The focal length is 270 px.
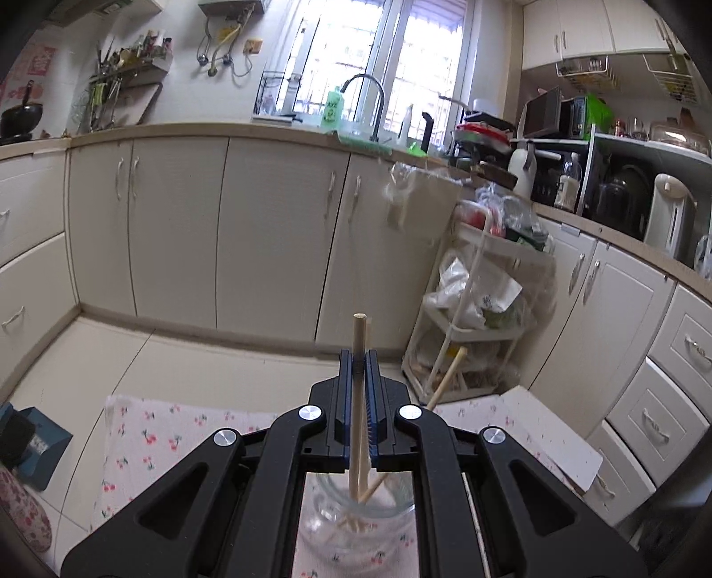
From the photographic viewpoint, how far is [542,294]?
835mm

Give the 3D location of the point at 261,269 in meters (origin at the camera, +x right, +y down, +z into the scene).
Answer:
(-0.301, -0.063, 0.861)

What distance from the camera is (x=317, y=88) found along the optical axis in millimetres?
1172

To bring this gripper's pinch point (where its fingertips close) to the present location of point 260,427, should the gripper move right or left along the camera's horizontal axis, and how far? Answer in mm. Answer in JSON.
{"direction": "left", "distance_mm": 98}

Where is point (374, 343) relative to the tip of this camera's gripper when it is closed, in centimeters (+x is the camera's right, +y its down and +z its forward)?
(7.9, 17.7, 91.2)

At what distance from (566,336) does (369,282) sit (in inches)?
28.47

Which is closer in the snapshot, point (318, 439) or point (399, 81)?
point (318, 439)

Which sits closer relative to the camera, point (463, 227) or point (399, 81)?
point (463, 227)

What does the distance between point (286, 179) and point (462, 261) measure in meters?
0.573

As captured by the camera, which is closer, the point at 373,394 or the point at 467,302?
the point at 373,394

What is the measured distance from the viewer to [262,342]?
3.240 feet

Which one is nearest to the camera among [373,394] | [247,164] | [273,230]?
[373,394]

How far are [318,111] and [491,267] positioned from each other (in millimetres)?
1162

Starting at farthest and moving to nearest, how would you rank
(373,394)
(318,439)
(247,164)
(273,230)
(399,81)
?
(399,81)
(273,230)
(247,164)
(373,394)
(318,439)

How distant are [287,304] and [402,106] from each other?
124.9 centimetres

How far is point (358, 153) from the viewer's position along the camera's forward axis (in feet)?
2.455

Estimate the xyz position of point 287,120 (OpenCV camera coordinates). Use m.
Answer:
(-0.324, -0.823, 1.132)

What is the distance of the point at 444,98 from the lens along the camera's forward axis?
44.62 inches

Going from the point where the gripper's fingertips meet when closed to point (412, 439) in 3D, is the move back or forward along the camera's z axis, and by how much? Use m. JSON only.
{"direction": "back", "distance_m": 0.061}

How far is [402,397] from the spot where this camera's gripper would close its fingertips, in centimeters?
4.4

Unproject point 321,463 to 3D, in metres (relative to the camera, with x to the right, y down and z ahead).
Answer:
(-0.009, 0.048, 0.065)

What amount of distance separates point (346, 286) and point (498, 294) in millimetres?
491

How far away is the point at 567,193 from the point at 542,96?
2.307 ft

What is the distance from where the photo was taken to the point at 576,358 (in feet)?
2.155

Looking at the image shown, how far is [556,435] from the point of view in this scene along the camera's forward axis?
48.0cm

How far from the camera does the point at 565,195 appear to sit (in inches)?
30.52

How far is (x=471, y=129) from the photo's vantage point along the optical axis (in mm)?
1015
